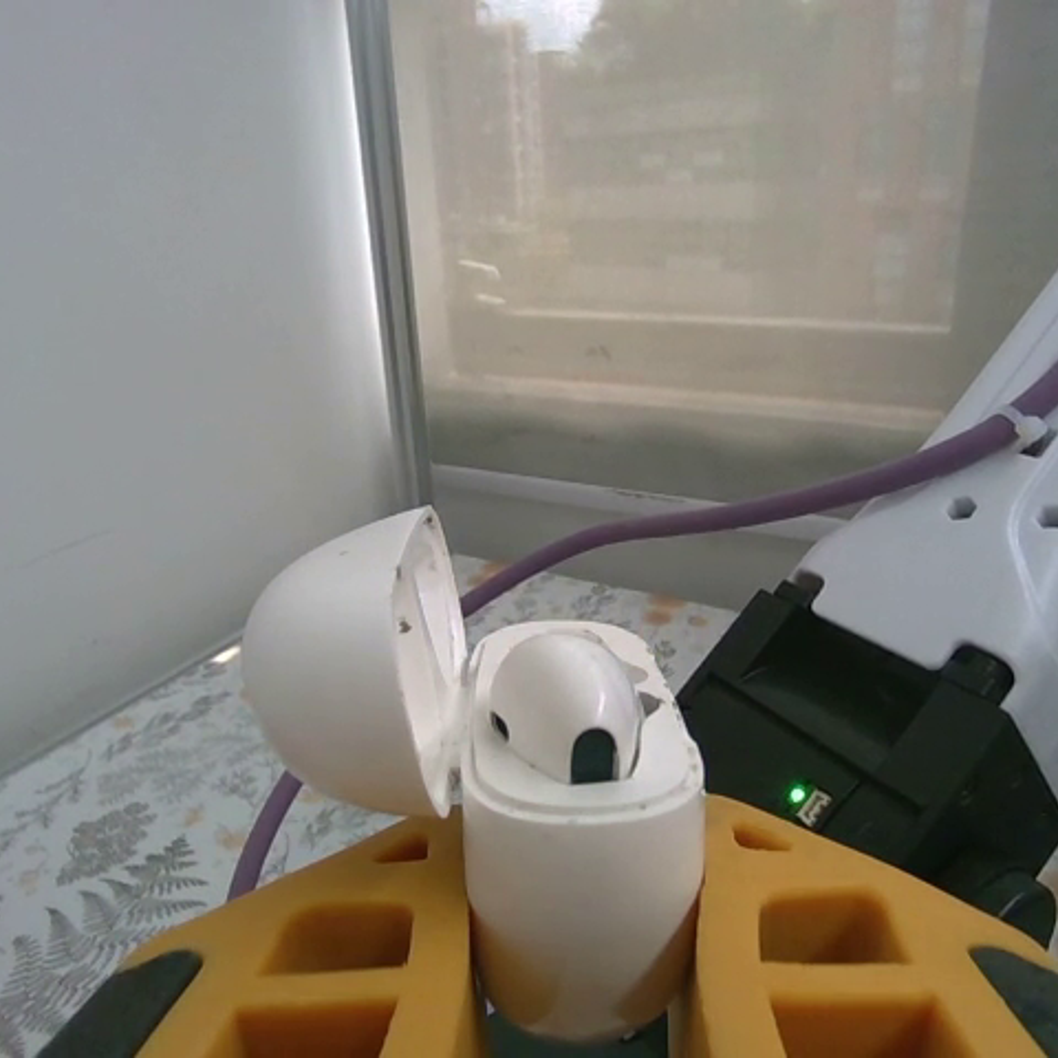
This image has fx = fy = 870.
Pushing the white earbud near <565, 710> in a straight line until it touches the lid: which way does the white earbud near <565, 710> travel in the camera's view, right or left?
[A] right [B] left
B

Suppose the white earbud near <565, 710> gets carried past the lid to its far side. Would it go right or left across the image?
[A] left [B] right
A

